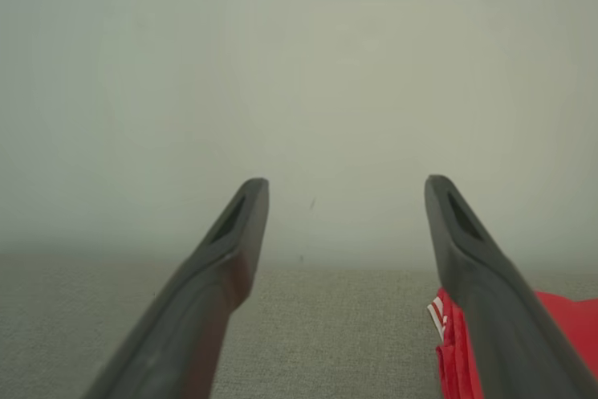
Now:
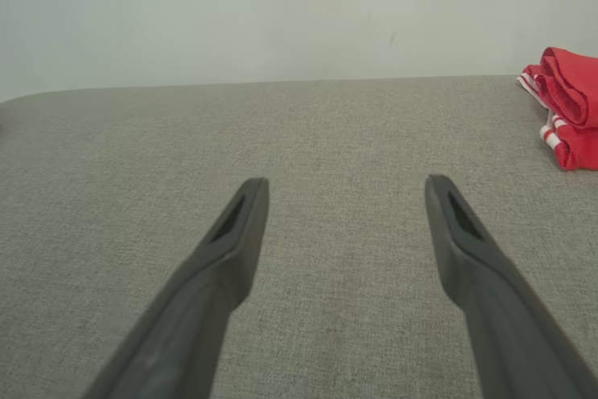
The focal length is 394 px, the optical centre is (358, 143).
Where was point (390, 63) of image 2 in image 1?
[293, 217]
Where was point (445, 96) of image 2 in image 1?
[332, 332]
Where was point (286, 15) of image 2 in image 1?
[169, 156]
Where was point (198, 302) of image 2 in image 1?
on the gripper
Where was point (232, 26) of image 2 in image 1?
[103, 161]
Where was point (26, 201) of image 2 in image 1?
out of view
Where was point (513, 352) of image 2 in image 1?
on the gripper
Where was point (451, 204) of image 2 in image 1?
on the gripper
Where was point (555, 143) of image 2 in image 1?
out of view
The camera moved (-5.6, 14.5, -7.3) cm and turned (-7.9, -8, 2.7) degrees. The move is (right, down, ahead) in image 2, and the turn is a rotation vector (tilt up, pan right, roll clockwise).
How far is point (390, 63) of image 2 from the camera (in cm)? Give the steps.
In image 1: (293, 217)
Lens distortion: small
Corrected for the turn = (293, 217) rotated by (7.9, 8, -2.7) degrees = (351, 163)
Shift in y = 163 − 63 = 100 px
Pixels from centre = 163 − 143 = 20 px
Depth = (focal length × move down − pixels from centre × move ahead) ÷ shift = (394 × 14.5 − 20 × (-7.3)) ÷ 100 = (5713 − (-146)) ÷ 100 = 5859 ÷ 100 = 58.6 cm
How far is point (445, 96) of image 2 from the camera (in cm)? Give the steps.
In image 1: (332, 332)
Lens distortion: small
Corrected for the turn = (332, 332) rotated by (7.9, 8, -2.7) degrees = (394, 269)
Shift in y = 269 − 96 = 173 px
Pixels from centre = 269 − 143 = 126 px
Depth = (focal length × move down − pixels from centre × move ahead) ÷ shift = (394 × 14.5 − 126 × (-7.3)) ÷ 173 = (5713 − (-919.8)) ÷ 173 = 6632.8 ÷ 173 = 38.3 cm
